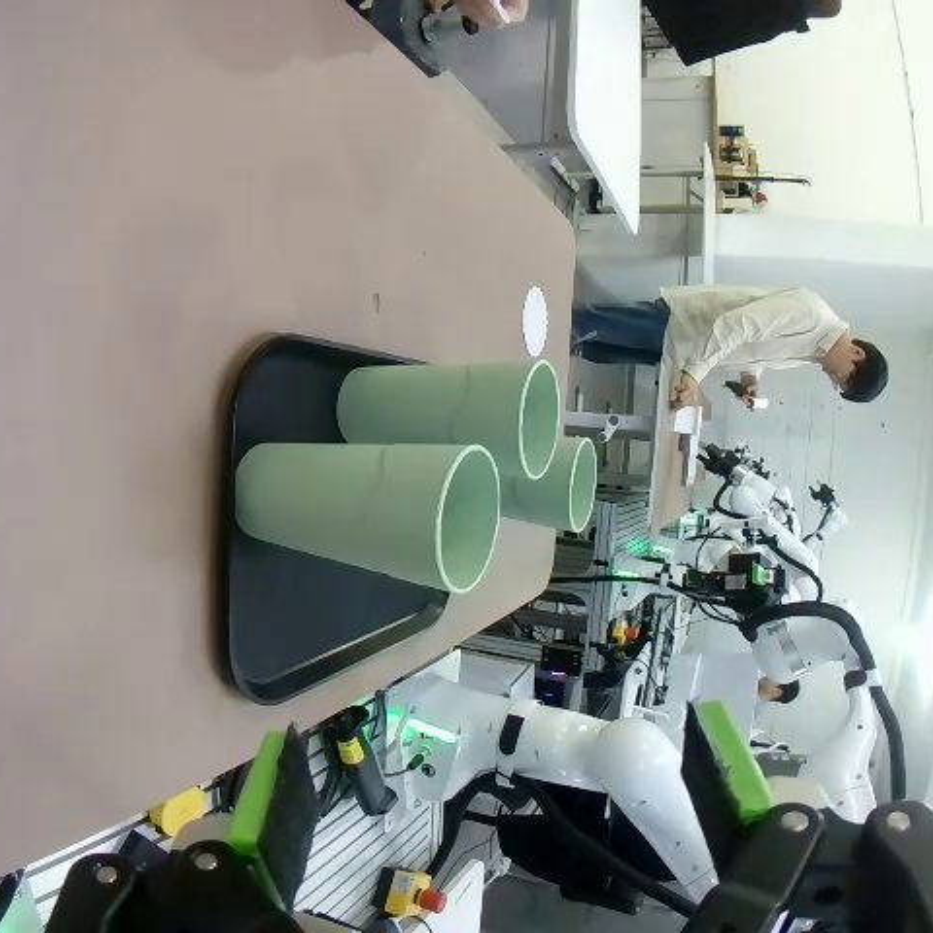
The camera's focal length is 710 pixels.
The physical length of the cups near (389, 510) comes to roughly 6.8 in.
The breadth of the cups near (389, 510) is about 2.9 in.
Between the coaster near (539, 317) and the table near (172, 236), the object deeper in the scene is the coaster.
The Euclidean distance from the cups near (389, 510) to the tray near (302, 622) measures 7.8 in.
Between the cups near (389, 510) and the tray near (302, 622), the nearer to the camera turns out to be the cups.
